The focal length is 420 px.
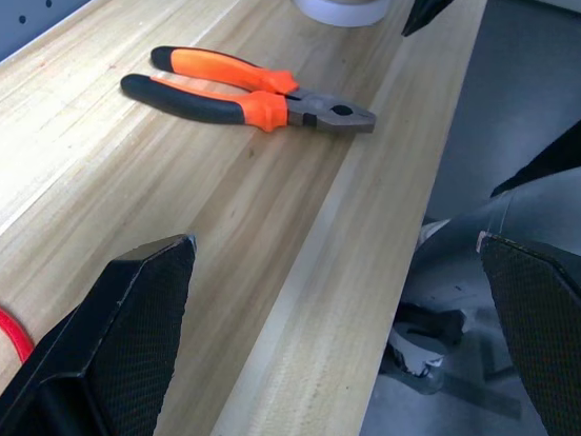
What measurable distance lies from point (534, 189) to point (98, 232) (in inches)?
12.83

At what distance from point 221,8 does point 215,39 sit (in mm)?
44

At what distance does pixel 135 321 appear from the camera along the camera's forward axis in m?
0.07

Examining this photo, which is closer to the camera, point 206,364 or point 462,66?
point 206,364

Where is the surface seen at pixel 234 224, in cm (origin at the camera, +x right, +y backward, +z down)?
(-3.0, -22.2, 0.4)

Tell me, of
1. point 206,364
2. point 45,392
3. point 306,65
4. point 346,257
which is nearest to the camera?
point 45,392

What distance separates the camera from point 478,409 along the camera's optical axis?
831 millimetres

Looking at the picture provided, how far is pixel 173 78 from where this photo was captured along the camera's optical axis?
0.28 m

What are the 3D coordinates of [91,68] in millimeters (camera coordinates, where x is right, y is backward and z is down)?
(-138, -287, -103)

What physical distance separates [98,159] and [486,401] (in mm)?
887

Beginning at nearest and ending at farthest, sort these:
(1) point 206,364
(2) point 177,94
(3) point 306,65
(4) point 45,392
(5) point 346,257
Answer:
(4) point 45,392 → (1) point 206,364 → (5) point 346,257 → (2) point 177,94 → (3) point 306,65

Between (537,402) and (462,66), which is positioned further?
(462,66)

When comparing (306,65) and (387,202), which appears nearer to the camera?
(387,202)

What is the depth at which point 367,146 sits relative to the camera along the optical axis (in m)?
0.26

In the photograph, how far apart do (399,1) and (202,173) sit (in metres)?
0.25

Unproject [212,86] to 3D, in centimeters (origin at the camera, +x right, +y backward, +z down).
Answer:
(-5.3, -27.9, -8.8)

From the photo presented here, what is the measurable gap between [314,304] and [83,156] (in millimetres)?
158

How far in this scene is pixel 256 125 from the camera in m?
0.26

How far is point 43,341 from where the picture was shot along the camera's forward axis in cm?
6.5

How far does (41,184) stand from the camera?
0.752 feet

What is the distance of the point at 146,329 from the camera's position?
0.244 feet

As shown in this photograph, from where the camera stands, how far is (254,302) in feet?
0.66

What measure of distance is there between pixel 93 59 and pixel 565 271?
1.033ft
